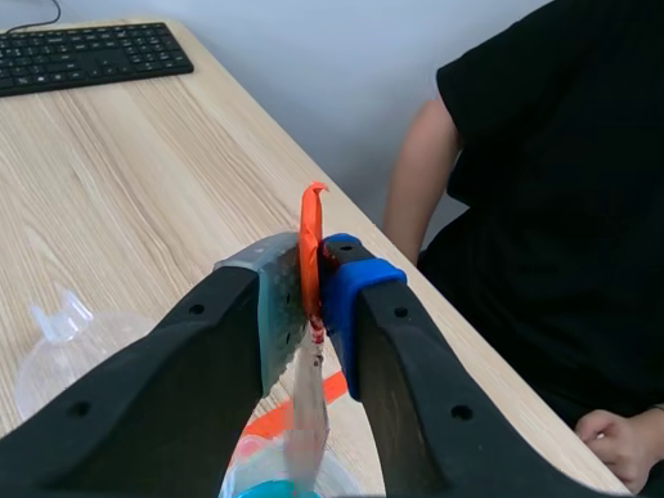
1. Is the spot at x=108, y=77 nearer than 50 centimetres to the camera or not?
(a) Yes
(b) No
b
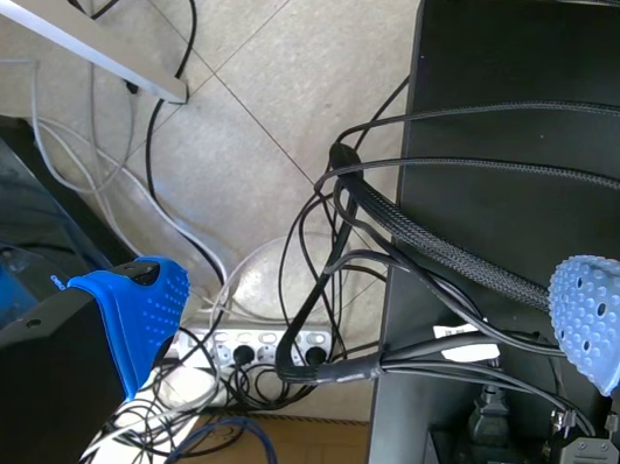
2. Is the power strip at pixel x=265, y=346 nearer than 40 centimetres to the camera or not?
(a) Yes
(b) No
b
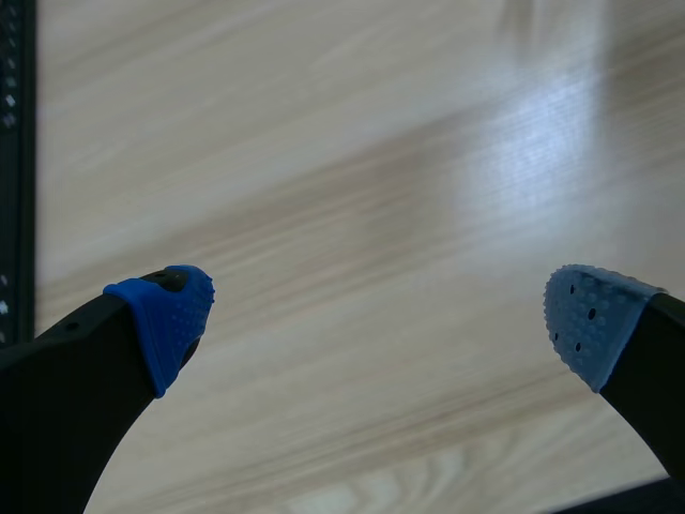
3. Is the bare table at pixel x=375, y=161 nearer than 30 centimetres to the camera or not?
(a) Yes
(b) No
a
